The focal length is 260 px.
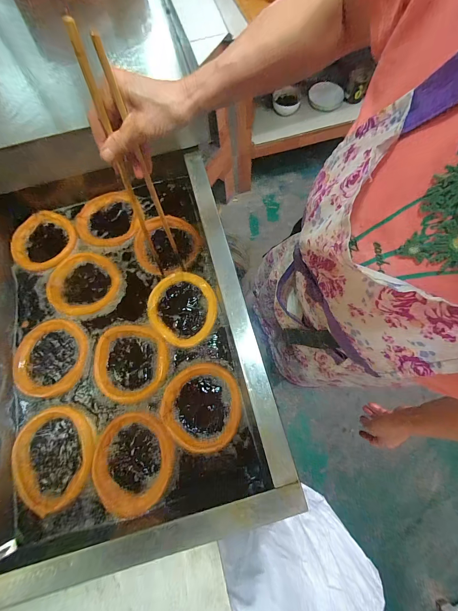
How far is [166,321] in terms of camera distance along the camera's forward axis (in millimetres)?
593

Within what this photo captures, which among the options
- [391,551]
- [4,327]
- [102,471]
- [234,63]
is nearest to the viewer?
[234,63]

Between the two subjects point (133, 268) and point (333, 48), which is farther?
point (133, 268)

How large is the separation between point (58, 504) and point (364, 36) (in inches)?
33.87

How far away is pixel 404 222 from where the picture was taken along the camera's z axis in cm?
18.3

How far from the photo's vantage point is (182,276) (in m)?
0.614

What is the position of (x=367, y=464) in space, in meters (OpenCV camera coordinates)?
(0.625, 0.712, 1.161)

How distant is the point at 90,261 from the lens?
654 mm

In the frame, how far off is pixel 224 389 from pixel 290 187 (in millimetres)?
1420

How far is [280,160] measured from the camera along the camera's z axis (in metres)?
1.523

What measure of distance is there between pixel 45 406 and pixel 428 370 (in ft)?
2.244

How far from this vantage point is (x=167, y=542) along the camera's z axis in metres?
0.402

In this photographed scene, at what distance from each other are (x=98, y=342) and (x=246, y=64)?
0.558 m

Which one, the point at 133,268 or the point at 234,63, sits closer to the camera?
the point at 234,63

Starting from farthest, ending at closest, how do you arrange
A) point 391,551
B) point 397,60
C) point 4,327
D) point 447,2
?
point 391,551 > point 4,327 > point 397,60 > point 447,2

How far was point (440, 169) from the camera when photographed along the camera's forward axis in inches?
6.08

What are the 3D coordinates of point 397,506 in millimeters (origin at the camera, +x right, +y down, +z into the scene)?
(731, 866, 1116)

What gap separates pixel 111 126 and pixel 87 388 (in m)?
0.503

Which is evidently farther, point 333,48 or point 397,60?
point 333,48

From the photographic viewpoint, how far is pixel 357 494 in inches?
43.90

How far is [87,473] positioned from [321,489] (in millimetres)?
1017

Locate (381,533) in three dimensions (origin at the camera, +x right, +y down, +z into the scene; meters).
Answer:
(0.632, 0.940, 1.069)

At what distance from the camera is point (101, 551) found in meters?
0.404
